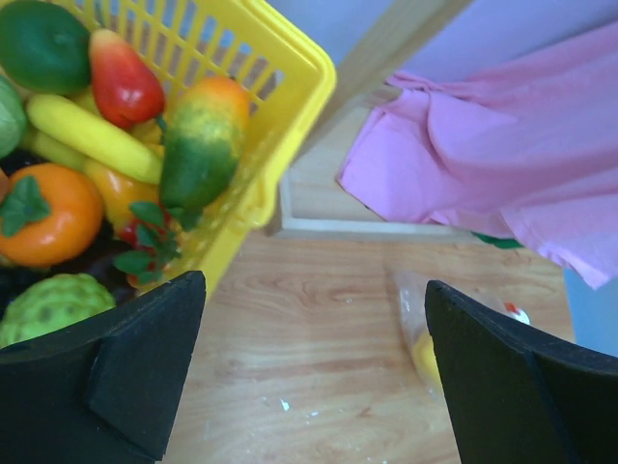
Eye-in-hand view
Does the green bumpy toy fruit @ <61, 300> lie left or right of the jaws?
Left.

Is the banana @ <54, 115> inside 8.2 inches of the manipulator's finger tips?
Nope.

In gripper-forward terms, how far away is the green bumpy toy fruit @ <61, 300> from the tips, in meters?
0.048 meters.

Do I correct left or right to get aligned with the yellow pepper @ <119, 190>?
Left.

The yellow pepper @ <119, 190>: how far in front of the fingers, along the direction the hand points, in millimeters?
163 millimeters.

